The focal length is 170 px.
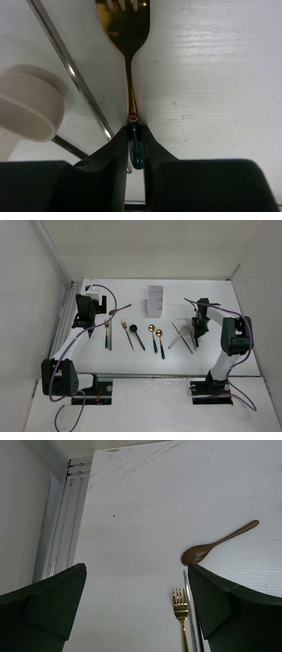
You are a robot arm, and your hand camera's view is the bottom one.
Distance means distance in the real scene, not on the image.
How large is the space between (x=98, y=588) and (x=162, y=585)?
0.416ft

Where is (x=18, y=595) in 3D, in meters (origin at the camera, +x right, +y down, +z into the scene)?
(-0.059, 0.022, 0.081)

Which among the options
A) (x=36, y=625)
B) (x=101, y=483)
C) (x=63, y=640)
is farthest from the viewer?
(x=101, y=483)

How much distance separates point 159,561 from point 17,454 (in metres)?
0.421

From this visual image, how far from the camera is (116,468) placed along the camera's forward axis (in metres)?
0.437

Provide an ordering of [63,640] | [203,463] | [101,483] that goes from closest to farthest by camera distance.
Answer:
[63,640], [203,463], [101,483]

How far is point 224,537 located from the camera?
0.326 meters

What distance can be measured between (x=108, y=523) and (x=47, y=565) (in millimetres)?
190

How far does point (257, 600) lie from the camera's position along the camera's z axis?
0.220 ft

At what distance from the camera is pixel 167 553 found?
0.339m

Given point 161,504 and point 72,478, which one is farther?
point 72,478

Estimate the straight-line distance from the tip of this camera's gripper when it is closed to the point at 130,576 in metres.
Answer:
0.194

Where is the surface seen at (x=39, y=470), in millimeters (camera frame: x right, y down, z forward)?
(-295, -223, 490)

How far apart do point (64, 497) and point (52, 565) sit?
0.607 feet

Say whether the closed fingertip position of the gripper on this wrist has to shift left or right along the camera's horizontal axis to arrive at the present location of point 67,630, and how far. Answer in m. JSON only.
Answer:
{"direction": "left", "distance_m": 0.044}

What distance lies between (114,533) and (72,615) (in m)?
0.267

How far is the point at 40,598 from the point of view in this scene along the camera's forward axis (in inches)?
3.30

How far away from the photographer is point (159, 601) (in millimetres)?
313

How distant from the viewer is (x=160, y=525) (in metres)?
0.361

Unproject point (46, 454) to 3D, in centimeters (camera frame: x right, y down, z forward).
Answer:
(-27.0, -26.2, 47.9)

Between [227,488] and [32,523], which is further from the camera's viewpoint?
[32,523]

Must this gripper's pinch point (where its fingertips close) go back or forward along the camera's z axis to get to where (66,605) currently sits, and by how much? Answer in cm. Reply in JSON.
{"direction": "back", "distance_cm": 3.8}

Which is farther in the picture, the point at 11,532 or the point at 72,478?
the point at 72,478

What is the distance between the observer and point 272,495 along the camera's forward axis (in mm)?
338

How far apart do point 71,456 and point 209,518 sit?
1.395ft

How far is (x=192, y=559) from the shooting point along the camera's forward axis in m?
0.318

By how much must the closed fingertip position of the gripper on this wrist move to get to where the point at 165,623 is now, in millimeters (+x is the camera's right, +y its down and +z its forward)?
(46, 114, 150)
